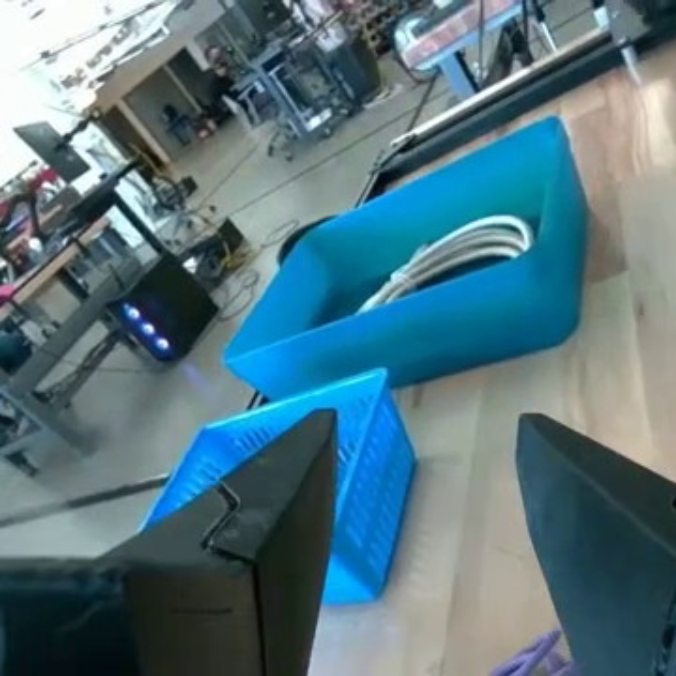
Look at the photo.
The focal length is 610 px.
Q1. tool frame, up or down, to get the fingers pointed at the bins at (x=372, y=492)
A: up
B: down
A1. B

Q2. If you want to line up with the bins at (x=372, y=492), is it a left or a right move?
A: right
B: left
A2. B

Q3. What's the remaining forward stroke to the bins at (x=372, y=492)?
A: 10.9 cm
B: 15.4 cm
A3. B

